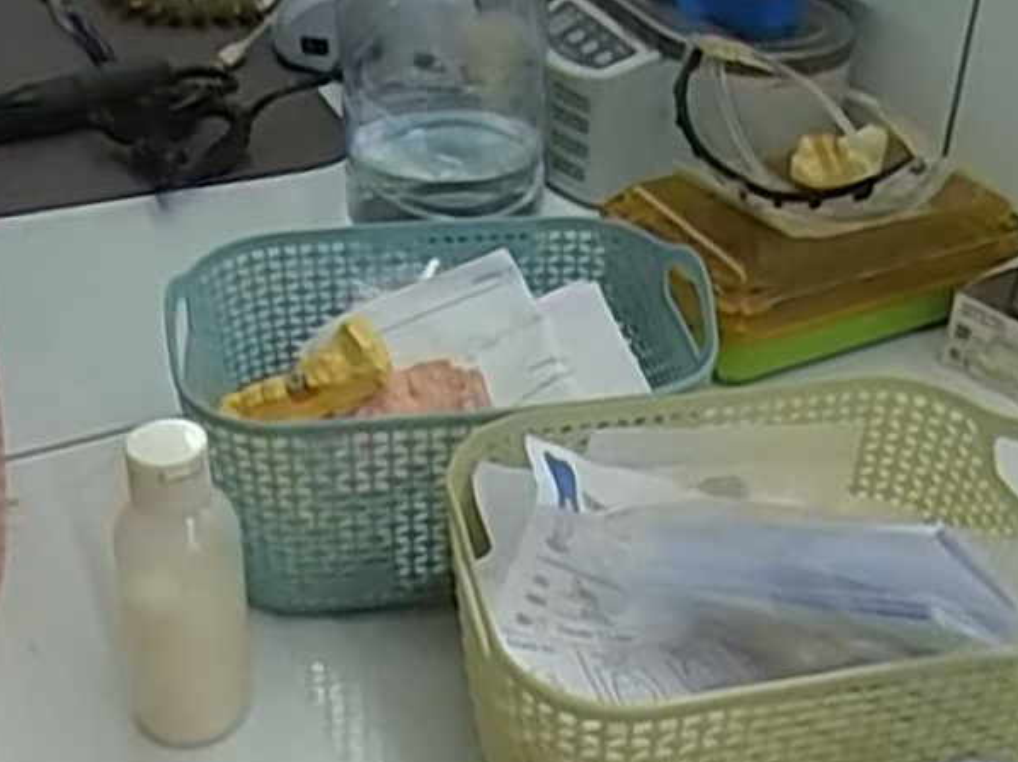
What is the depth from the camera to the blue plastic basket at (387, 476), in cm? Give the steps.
Edges: (168, 364), (716, 364)
True size across the view ≈ 19.0 cm
Size in the image = 716 - 168 = 548 px
Focal length ≈ 1340 px
Depth = focal length * true size / size in the image = 1340 * 19.0 / 548 = 46.5 cm
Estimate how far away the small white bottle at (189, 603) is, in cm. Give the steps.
Edges: (164, 418), (197, 746)
True size across the view ≈ 9.1 cm
Size in the image = sqrt((197 - 164)^2 + (746 - 418)^2) = 330 px
Depth = focal length * true size / size in the image = 1340 * 9.1 / 330 = 37.0 cm
